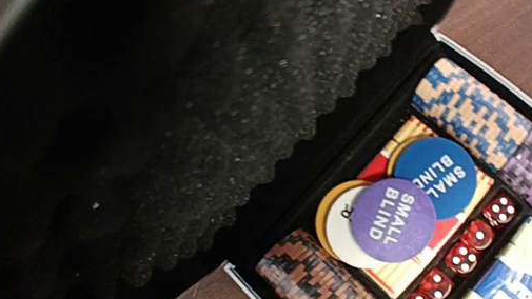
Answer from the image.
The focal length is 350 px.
**Question:** need width of the purple dealer button
Give it in inches. No need to be exact. Number only.
**Answer:** 2

**Question:** What depth does the camera see the purple dealer button at? Give it in inches. No need to be exact. Number only.
**Answer:** 7

